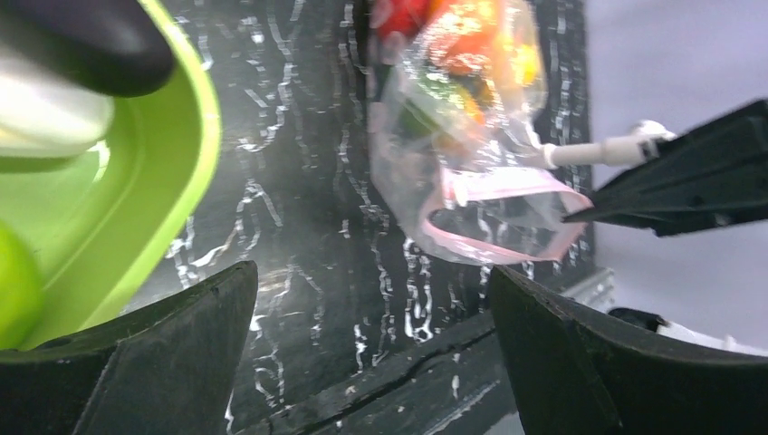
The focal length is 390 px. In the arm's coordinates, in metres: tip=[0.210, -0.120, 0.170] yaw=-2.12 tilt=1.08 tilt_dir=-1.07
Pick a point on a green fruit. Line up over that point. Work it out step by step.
Green fruit: pixel (20, 272)
Spot straight below the gripper: (213, 246)
Offset right in the image ~ -0.099 m
Offset up in the image ~ -0.002 m
Image right, in the arm's axes = (cos(yaw), sin(yaw)) = (cos(-2.12), sin(-2.12)) = (-0.522, -0.853)
Image up, in the arm's axes = (-sin(yaw), cos(yaw)) = (0.853, -0.522)
Move = offset right * image right + offset up * image up = -0.099 * (-0.522, -0.853) + (-0.002) * (0.853, -0.522) = (0.050, 0.085) m
Target = tip + move = (0.210, -0.120) + (0.050, 0.085) = (0.260, -0.035) m
Distance to move = sqrt(0.050**2 + 0.085**2) = 0.099 m
Lined up before the move (within 0.02 m)? 0.099 >= 0.02, so no
